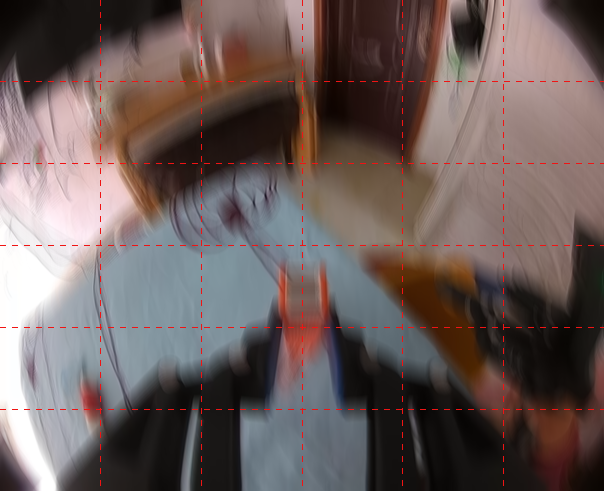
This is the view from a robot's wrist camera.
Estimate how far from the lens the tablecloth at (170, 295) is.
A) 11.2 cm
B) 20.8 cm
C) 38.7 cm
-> B
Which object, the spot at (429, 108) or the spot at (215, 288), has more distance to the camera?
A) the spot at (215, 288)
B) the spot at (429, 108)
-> B
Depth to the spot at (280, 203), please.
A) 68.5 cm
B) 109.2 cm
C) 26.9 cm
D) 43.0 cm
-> C
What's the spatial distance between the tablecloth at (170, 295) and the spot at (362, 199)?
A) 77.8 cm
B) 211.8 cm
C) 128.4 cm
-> C
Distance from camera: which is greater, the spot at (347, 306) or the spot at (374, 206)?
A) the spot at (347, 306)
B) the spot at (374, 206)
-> B
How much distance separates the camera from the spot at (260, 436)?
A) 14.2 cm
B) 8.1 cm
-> A
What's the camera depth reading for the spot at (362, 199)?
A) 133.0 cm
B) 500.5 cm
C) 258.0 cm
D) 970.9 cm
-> A
